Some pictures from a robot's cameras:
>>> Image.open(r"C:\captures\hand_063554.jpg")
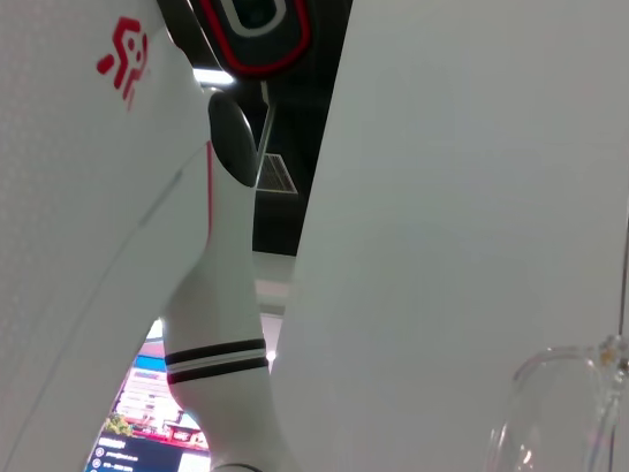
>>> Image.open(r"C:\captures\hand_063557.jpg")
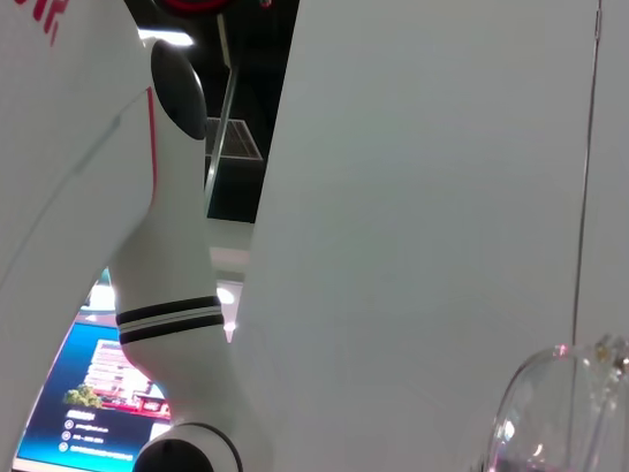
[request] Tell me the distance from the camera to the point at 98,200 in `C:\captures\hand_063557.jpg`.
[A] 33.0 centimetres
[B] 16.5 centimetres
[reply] [A]
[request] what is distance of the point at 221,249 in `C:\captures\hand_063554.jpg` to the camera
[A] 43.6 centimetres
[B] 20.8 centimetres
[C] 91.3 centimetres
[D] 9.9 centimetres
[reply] [A]
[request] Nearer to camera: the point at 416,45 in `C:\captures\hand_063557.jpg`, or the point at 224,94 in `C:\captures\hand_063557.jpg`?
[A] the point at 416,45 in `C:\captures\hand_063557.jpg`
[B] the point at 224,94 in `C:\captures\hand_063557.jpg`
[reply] [A]
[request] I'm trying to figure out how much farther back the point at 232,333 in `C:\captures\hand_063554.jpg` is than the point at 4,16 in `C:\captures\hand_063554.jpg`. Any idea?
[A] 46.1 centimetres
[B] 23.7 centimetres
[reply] [B]
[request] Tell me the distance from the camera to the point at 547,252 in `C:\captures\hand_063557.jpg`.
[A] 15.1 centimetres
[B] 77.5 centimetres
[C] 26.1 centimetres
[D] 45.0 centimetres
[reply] [B]
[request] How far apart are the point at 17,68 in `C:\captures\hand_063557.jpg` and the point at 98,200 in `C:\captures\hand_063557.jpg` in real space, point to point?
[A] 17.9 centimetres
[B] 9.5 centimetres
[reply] [B]
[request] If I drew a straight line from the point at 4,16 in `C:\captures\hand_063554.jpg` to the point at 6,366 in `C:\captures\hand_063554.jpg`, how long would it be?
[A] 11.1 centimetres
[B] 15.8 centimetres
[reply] [A]
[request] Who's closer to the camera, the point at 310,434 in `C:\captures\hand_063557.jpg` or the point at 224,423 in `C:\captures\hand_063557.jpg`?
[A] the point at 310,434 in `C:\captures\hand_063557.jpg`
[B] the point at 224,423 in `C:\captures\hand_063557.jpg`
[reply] [B]
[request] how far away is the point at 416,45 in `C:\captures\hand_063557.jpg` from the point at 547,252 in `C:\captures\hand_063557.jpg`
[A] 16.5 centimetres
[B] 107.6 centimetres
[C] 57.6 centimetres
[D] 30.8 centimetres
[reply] [D]
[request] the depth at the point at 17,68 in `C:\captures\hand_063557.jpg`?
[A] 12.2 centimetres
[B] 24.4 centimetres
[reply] [B]
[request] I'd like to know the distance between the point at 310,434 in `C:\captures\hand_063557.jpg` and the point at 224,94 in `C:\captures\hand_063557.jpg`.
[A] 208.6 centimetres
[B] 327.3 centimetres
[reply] [A]
